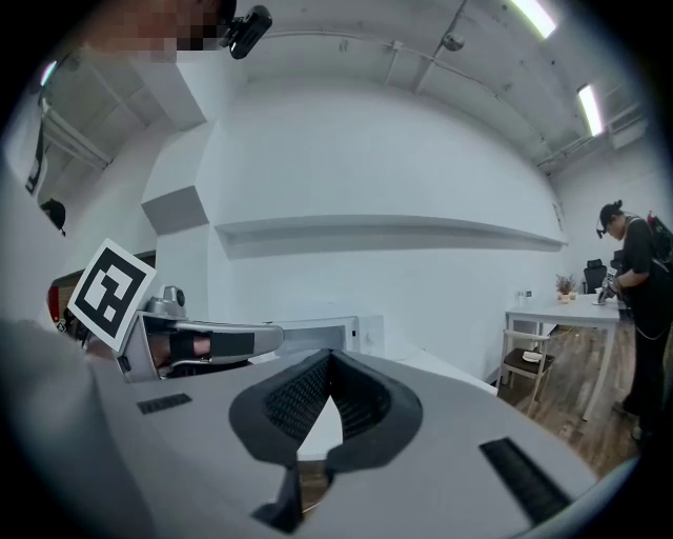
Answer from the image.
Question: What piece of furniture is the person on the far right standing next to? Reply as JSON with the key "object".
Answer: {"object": "white table"}

Question: What distance is pixel [205, 184] from the camera at?
Answer: roughly 586 mm

Question: Which has the larger depth value, pixel [335, 132] or the microwave at [342, 334]?
Answer: pixel [335, 132]

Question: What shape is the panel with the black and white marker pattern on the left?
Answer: Square

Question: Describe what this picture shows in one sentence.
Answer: A fisheye view from a gripper shows a white-walled room with exposed ceiling pipes, a second gripper device on the left, and a person in dark clothes standing by furniture on the right.

